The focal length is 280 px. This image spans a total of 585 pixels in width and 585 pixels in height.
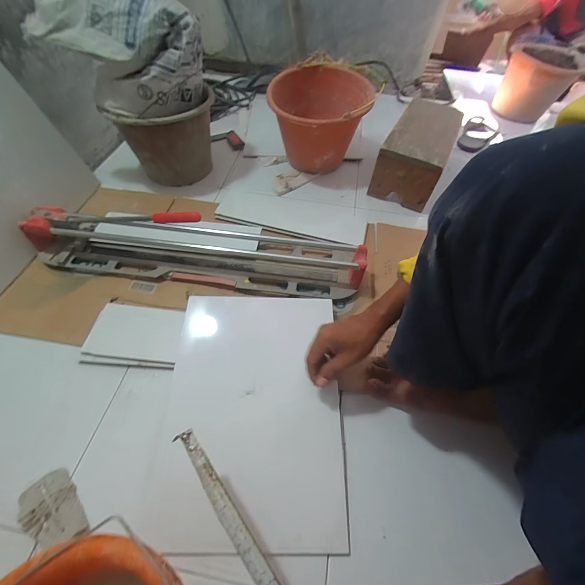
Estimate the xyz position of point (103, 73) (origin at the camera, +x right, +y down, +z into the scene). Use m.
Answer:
(-0.399, -0.461, 0.584)

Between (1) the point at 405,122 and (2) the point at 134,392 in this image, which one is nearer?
(2) the point at 134,392

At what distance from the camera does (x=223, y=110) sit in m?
1.06

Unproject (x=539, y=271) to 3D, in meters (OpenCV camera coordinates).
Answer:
(0.166, -0.014, 0.186)

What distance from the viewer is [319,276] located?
630 mm

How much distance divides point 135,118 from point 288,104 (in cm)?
41.4

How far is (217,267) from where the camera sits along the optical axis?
63.6cm

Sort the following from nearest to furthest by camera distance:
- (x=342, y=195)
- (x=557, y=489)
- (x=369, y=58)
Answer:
1. (x=557, y=489)
2. (x=342, y=195)
3. (x=369, y=58)

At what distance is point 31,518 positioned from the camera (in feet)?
1.24

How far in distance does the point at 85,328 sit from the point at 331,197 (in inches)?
27.53

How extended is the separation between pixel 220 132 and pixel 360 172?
0.53 meters

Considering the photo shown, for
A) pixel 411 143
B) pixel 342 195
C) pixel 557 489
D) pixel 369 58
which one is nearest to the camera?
pixel 557 489

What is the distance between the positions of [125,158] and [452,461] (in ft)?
3.52

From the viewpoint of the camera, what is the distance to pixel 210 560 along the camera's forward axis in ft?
1.25

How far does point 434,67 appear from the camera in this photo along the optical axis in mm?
1774

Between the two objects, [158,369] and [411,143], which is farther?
[411,143]

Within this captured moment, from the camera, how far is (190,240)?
0.62 metres

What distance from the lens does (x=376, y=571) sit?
382 mm

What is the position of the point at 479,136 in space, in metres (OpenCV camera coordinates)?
(0.700, -0.582, 1.033)

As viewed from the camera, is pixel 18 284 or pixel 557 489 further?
pixel 18 284

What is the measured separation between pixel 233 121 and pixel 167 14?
1.588ft

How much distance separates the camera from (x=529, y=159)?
17.6cm

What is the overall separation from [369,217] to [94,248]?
72.3 centimetres
